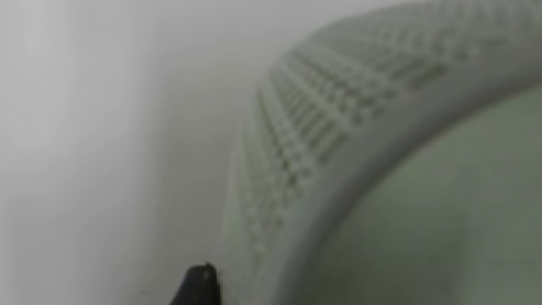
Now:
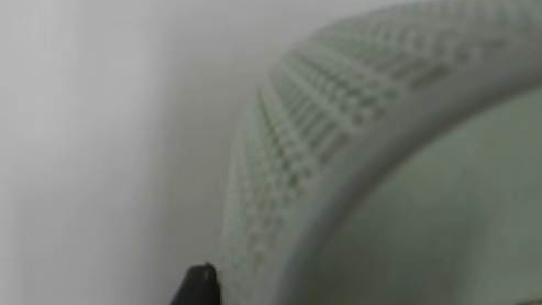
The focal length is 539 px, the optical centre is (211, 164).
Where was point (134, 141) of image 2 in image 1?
out of view
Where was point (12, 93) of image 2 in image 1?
out of view
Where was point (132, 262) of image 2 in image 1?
out of view
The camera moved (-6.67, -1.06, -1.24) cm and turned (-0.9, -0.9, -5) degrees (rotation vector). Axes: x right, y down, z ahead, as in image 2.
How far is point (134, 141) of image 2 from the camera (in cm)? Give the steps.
Match in image 1: out of view, so can't triangulate
Depth by eye: about 19.1 cm
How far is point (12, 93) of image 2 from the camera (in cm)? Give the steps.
Match in image 1: out of view, so can't triangulate
Depth by eye: about 18.6 cm
